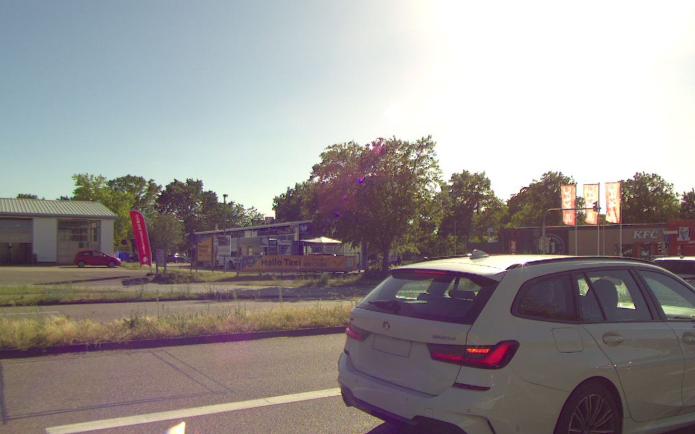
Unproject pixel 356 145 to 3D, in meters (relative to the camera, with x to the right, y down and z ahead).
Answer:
(0.49, -4.16, 33.77)

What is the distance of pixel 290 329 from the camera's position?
957 centimetres

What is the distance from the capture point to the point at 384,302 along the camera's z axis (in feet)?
12.8

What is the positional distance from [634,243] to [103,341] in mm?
79721

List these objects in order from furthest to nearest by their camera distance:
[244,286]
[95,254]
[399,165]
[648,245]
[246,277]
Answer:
[648,245]
[95,254]
[399,165]
[246,277]
[244,286]

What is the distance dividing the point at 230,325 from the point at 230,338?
1.57 feet

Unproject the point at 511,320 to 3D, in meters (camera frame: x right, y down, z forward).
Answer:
(1.03, 0.63, 3.55)

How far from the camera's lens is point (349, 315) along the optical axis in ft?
13.9

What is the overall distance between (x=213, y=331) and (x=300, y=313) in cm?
198

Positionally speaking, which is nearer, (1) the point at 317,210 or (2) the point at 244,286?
(2) the point at 244,286

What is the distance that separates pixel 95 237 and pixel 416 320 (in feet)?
182

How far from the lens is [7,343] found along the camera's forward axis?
7173 mm

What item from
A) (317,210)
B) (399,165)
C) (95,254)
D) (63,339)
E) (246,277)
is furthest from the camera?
(95,254)

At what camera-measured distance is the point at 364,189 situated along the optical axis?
3634cm

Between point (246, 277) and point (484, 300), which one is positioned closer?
point (484, 300)

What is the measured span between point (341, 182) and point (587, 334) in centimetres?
2836

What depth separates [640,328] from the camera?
13.5ft

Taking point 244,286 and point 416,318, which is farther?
point 244,286

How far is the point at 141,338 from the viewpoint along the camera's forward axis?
8135 mm

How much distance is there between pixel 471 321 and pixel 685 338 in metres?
2.15

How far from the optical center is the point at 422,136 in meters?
33.4

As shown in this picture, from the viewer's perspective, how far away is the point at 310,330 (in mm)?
9740

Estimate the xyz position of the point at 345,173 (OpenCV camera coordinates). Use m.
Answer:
(-0.16, -2.27, 30.74)
